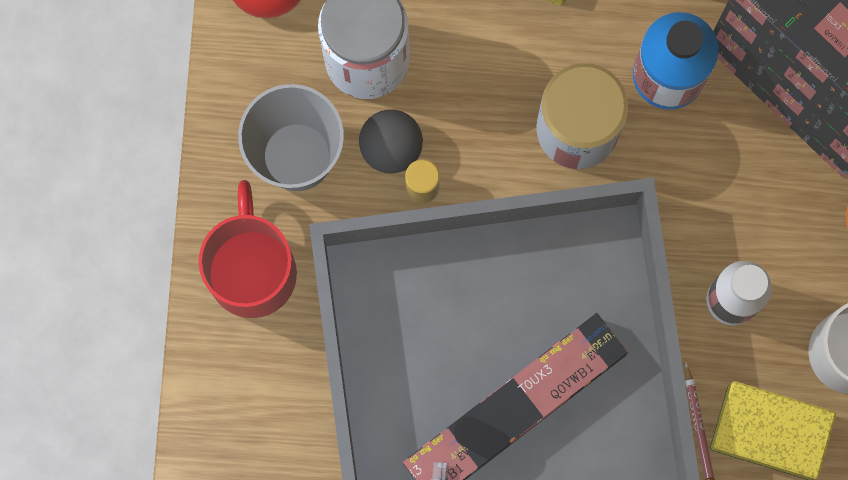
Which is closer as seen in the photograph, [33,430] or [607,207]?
[607,207]

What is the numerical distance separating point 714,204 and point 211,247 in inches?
17.68

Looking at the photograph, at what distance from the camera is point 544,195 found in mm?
2099

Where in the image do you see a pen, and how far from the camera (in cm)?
(699, 426), 213.7 cm

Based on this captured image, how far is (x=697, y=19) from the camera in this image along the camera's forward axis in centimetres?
209.0

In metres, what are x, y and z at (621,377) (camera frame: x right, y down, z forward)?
(0.174, 0.121, 2.148)

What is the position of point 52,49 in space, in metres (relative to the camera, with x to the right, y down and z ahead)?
(-0.457, -0.235, 2.997)

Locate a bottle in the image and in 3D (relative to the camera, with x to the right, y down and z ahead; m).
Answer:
[675, 60], at (0.213, -0.152, 2.067)

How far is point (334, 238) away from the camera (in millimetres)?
2126

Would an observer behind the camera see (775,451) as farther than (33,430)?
No

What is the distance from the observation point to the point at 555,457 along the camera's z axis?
2.14 metres

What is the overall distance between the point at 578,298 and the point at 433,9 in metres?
0.29

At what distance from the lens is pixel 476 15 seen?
7.214 ft

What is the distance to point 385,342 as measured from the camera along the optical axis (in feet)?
7.07

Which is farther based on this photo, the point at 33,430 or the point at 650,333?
the point at 33,430

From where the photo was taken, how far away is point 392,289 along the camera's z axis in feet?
7.09

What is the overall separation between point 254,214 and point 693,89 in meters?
0.41

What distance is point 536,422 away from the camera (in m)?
2.11

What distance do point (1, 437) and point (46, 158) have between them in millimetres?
344
